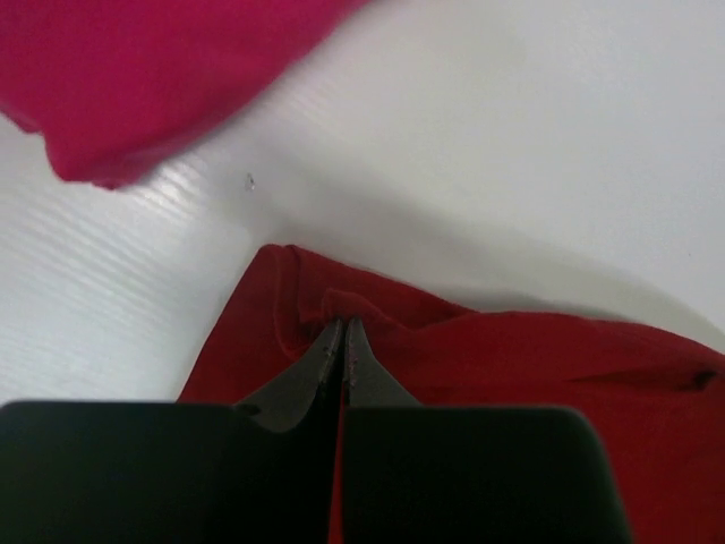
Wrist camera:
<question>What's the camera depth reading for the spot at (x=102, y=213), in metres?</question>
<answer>0.182 m or so.</answer>
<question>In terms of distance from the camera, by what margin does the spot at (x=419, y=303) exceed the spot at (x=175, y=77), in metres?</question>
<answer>It's 0.076 m deeper.</answer>
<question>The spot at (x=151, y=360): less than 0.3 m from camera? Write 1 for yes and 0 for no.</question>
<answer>1</answer>
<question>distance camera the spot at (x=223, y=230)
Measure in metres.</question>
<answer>0.196 m or so.</answer>
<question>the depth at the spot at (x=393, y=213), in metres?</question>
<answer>About 0.216 m.</answer>
